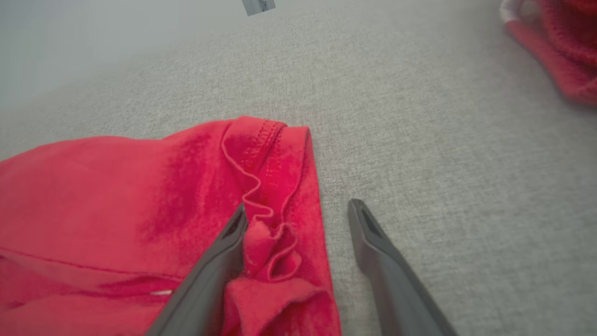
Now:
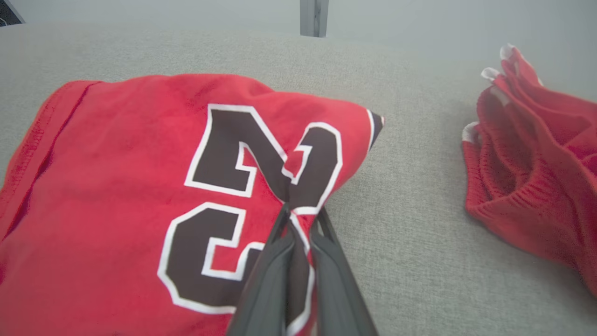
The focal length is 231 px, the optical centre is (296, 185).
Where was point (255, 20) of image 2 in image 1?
[204, 32]
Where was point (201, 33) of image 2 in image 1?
[145, 54]
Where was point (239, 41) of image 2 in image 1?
[186, 43]
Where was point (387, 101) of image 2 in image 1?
[381, 23]
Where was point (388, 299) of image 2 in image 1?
[532, 277]
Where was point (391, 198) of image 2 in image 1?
[452, 126]
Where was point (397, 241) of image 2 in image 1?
[497, 182]
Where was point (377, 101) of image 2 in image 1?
[369, 28]
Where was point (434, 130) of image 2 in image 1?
[460, 27]
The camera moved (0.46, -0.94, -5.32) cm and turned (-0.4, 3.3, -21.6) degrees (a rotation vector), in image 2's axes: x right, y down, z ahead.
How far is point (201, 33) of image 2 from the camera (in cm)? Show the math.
Match in image 1: (145, 54)
Lens distortion: small
Corrected for the turn = (145, 54) rotated by (0.4, -3.3, 21.6) degrees = (187, -3)
Disparity in y = -3 - 33 = -36 px
Pixels from centre = -3 - 185 = -188 px
Depth = (focal length × move down - pixels from centre × move ahead) / disparity = (231 × (-0.94) - (-188) × (-5.32)) / (-36) = (-217.14 - 1000.16) / (-36) = -1217.3 / (-36) = 33.8 cm
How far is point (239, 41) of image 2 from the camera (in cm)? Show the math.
Match in image 1: (186, 43)
Lens distortion: small
Corrected for the turn = (186, 43) rotated by (0.4, -3.3, 21.6) degrees = (232, 4)
Disparity in y = 4 - 41 = -37 px
Pixels from centre = 4 - 185 = -181 px
Depth = (focal length × move down - pixels from centre × move ahead) / disparity = (231 × (-0.94) - (-181) × (-5.32)) / (-37) = (-217.14 - 962.92) / (-37) = -1180.06 / (-37) = 31.9 cm
